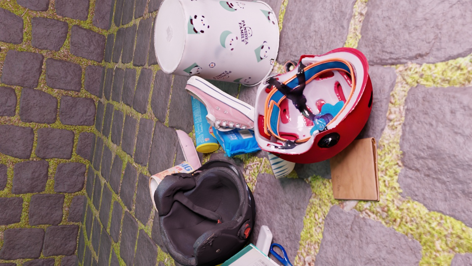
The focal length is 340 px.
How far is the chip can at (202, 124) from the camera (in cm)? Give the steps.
Opposite edges: (197, 99), (202, 153)
Real size parallel to the image plane: about 17.4 cm
Size in pixels = sqrt((202 - 197)^2 + (153 - 99)^2) = 54 px
Distance = focal length * real size / size in pixels = 340 * 17.4 / 54 = 109.6 cm
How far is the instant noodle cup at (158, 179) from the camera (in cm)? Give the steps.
Opposite edges: (190, 164), (153, 206)
Real size parallel to the image plane: about 16.3 cm
Size in pixels = sqrt((190 - 153)^2 + (206 - 164)^2) = 56 px
Distance = focal length * real size / size in pixels = 340 * 16.3 / 56 = 99.0 cm
